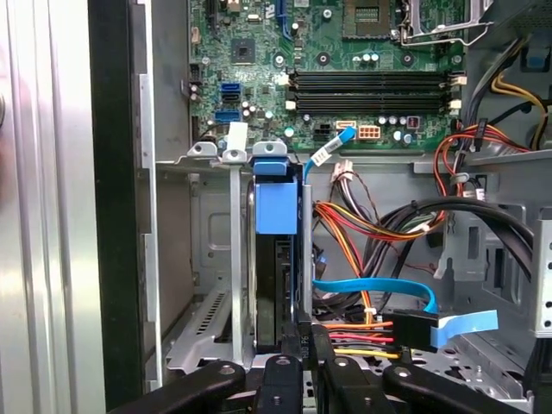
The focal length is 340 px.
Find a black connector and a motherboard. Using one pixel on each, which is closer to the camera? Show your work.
Black connector: at (412, 325), depth ~ 13.0 cm
Motherboard: at (299, 69), depth ~ 30.5 cm
Depths: 13.0 < 30.5
Answer: black connector
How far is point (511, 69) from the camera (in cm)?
31.0
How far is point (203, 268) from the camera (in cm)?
33.5
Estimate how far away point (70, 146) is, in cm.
33.3
